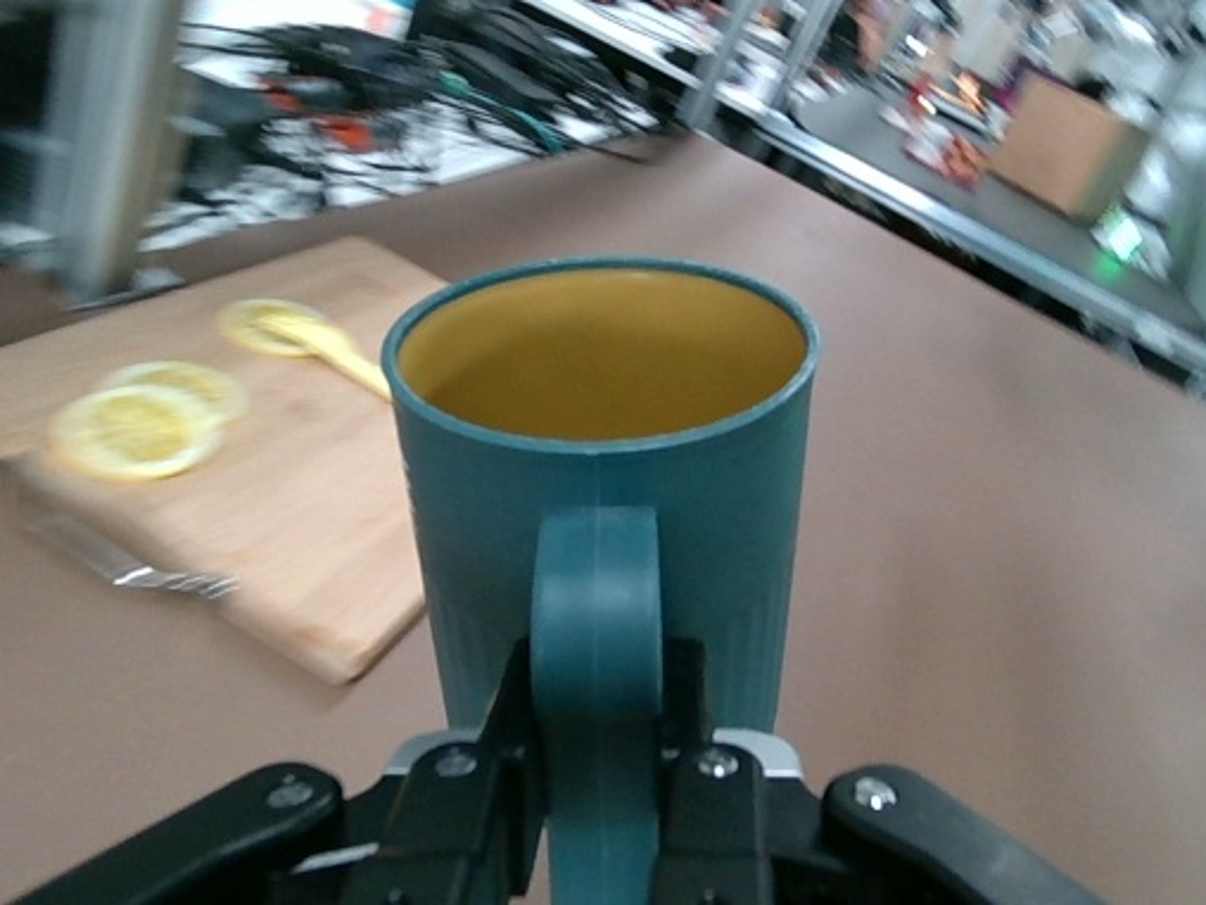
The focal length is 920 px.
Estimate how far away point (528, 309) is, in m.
0.201
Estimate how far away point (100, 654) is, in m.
0.342
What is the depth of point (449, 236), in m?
0.801
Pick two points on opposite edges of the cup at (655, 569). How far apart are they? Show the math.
Physical size ≈ 6.9 cm
Endpoints: (430, 611), (794, 544)
Size in pixels = √((794 − 430)² + (611 − 544)²) = 370 px
